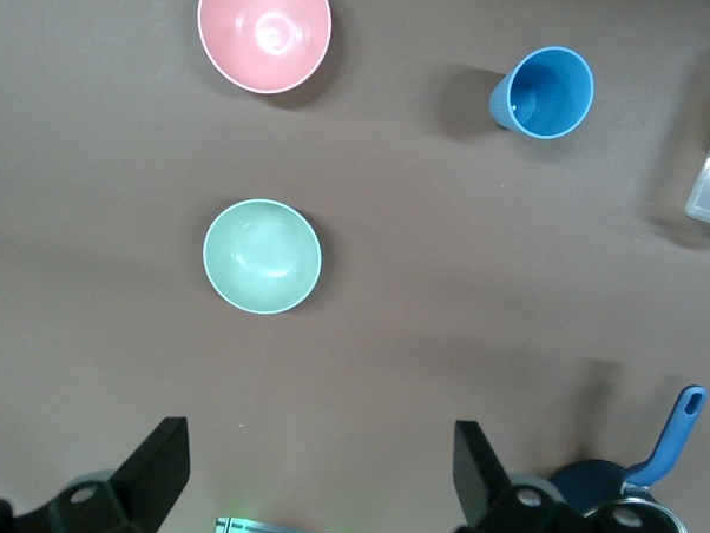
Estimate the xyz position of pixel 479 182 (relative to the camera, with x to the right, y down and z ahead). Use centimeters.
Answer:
(15.2, -10.3, 55.8)

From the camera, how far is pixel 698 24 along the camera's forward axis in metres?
0.515

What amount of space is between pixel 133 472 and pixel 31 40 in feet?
1.931

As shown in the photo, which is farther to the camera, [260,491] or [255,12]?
[260,491]

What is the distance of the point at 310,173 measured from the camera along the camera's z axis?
0.554 metres

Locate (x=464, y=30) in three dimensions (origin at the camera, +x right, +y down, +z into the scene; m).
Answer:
(0.124, -0.269, 0.513)

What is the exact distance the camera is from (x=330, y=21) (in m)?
0.468

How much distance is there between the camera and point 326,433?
25.49 inches

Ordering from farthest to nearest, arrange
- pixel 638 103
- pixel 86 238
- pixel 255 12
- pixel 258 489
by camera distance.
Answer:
pixel 258 489 > pixel 86 238 > pixel 638 103 > pixel 255 12

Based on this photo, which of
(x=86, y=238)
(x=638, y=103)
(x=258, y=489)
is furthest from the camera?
(x=258, y=489)

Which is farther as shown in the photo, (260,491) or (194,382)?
(260,491)

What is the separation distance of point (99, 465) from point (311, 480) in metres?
0.309

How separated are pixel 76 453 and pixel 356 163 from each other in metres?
0.573

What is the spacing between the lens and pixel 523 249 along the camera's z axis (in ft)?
1.905

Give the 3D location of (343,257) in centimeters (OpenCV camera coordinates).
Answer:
(-1.4, -1.1, 58.1)

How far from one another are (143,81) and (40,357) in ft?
1.289

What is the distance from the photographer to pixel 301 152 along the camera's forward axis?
547mm

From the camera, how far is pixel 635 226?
575mm

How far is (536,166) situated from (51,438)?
0.755 m

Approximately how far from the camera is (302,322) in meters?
0.604

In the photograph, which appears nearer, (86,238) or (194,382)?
(86,238)

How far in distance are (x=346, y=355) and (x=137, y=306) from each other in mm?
282

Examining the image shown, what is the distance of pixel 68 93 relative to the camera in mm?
526
